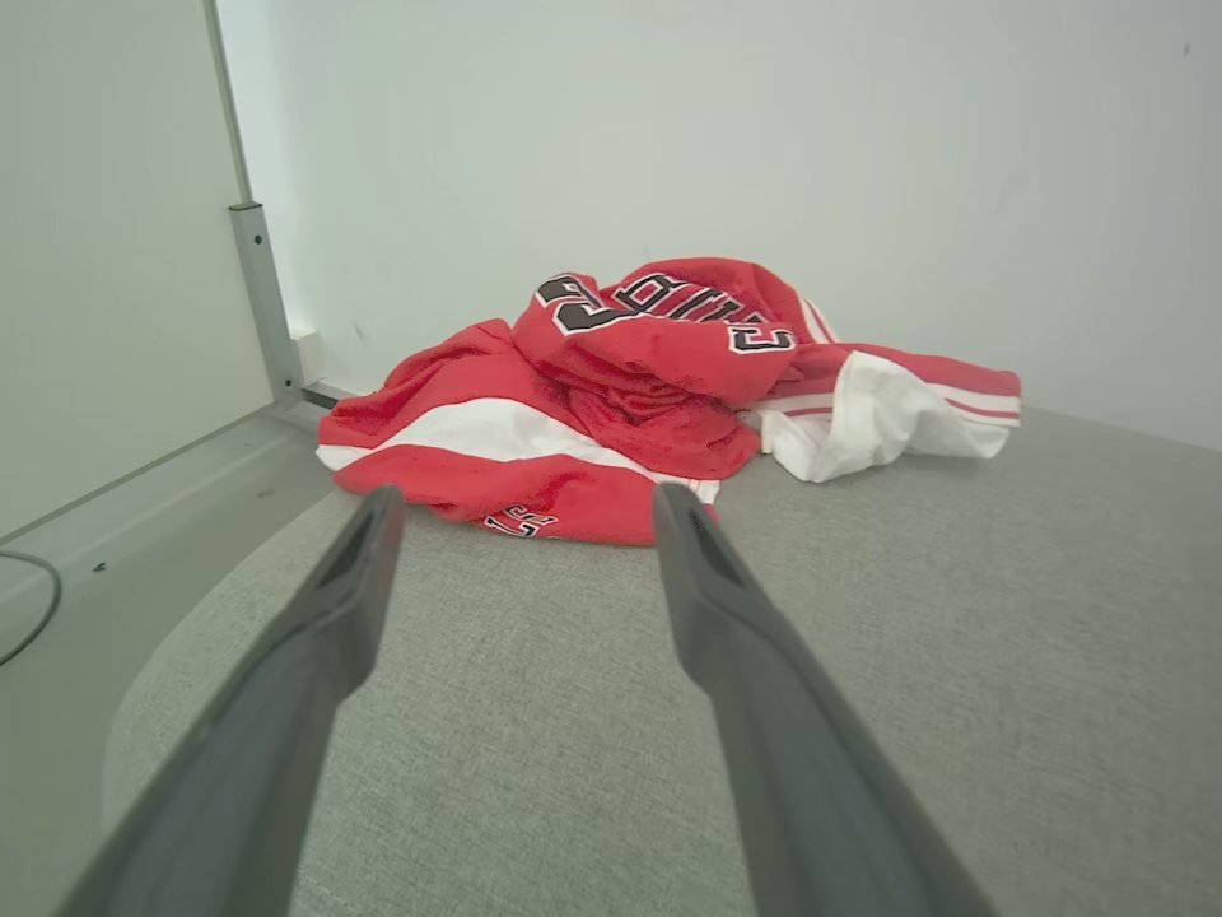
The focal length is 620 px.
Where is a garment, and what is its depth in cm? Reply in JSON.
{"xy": [663, 373], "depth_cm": 32.3}
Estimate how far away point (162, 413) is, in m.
0.863
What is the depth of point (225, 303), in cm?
90.6
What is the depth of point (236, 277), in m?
0.911
